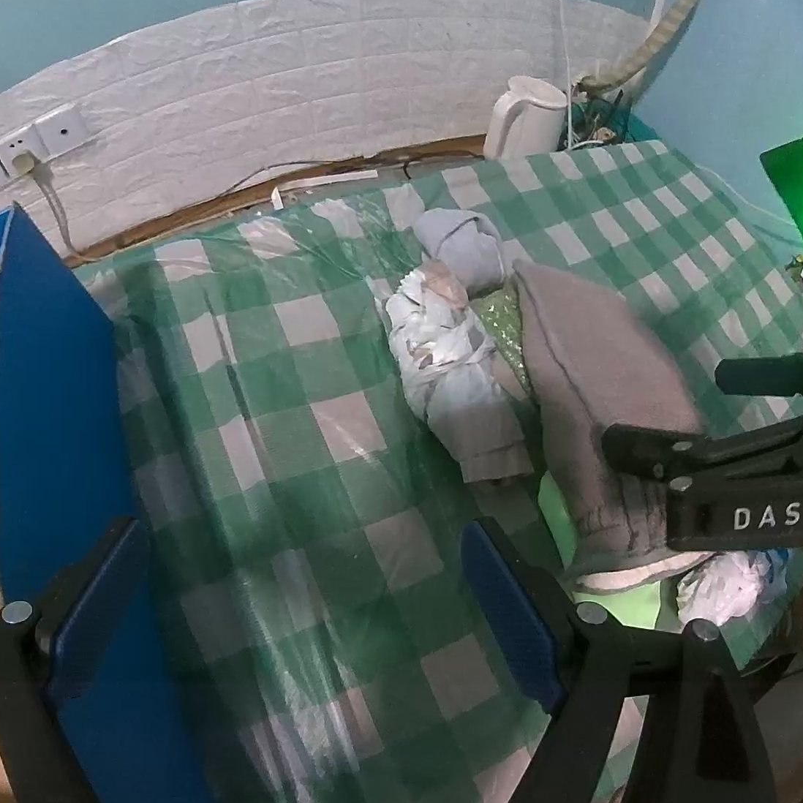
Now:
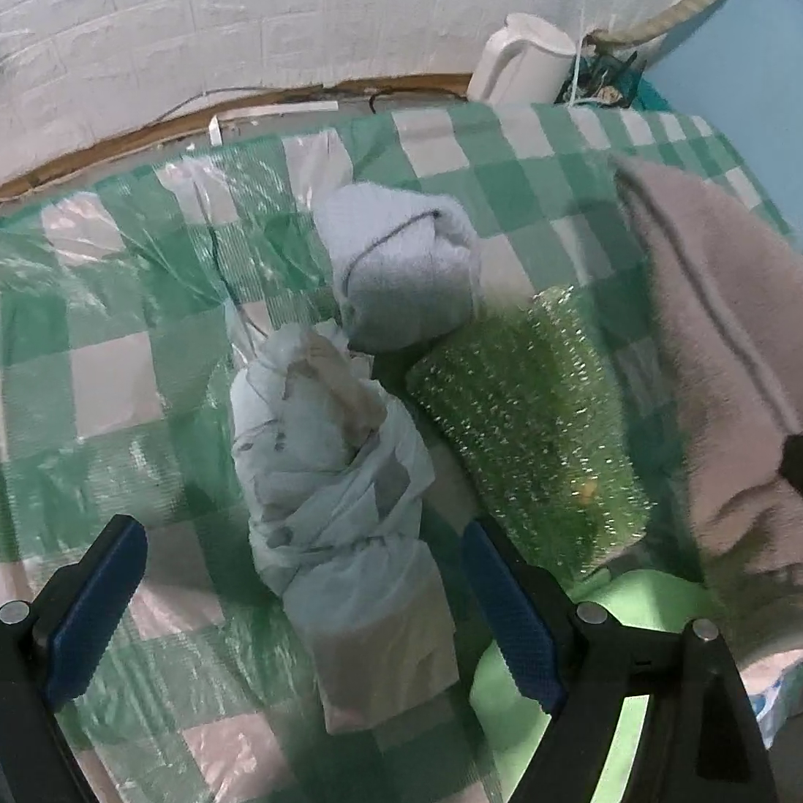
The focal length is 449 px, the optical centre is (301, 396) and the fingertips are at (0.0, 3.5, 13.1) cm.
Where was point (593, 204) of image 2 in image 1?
[572, 216]
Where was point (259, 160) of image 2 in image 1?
[371, 202]
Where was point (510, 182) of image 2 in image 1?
[516, 207]
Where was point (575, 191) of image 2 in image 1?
[560, 208]
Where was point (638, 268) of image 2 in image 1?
[609, 253]
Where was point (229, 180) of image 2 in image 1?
[356, 213]
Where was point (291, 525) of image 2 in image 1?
[432, 349]
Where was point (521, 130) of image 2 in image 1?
[520, 176]
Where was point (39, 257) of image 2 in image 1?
[241, 253]
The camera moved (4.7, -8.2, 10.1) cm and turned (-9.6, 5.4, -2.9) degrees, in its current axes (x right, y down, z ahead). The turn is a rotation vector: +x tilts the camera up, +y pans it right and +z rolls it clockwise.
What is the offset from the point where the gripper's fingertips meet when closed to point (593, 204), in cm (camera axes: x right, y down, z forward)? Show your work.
In image 1: (572, 216)
Lens distortion: too large to triangulate
Depth by eye: about 18.5 cm
Right of the camera: about 15.4 cm
Down from the camera: about -10.2 cm
Offset = (right, down, depth) - fingertips = (15.4, -10.2, 18.5) - (0.0, 3.5, 13.1) = (15.4, -13.7, 5.4) cm
If I closed now, would that point be between the fingertips? no
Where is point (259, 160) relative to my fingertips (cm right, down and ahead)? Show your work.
In image 1: (371, 202)
Lens distortion: too large to triangulate
Depth by eye: about 16.1 cm
Right of the camera: about -1.7 cm
Down from the camera: about -9.4 cm
Offset = (right, down, depth) - fingertips = (-1.7, -9.4, 16.1) - (0.0, 3.5, 13.1) = (-1.7, -12.9, 3.0) cm
If I closed now, would that point be between the fingertips? no
